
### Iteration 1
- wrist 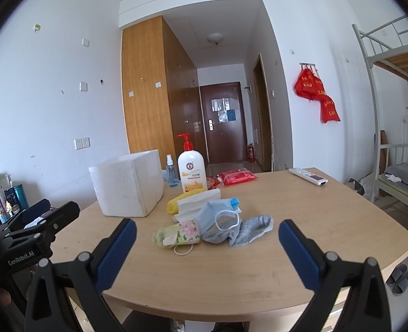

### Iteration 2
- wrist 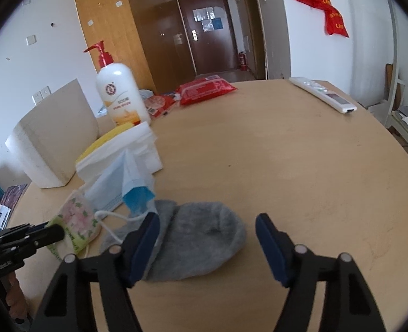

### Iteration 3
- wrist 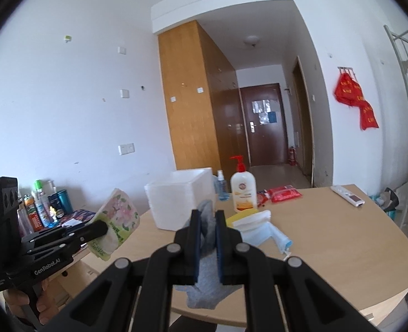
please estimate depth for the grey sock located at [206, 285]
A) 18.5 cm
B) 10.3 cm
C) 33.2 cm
B

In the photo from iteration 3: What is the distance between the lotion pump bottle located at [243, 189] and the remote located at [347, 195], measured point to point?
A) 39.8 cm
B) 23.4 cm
A

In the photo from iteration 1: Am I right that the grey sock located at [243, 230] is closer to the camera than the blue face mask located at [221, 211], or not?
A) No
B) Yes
B

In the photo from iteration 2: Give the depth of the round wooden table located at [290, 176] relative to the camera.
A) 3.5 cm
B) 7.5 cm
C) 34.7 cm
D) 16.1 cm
D

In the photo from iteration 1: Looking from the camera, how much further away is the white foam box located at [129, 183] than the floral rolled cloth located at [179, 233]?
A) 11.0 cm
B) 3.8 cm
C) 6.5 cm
A

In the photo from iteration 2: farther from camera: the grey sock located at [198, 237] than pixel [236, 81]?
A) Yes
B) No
B

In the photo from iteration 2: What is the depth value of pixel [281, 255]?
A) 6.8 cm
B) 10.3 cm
A

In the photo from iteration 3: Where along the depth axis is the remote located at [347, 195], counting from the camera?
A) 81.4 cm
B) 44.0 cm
B

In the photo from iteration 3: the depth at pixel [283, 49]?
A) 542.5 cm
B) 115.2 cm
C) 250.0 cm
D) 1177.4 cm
C

